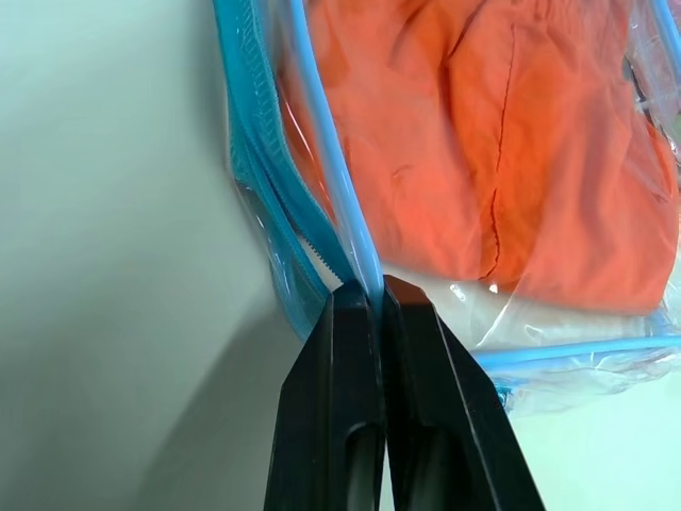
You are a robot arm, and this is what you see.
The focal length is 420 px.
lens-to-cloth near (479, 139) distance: 133 mm
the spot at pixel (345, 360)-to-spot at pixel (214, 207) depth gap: 42 mm
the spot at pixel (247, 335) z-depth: 99 mm
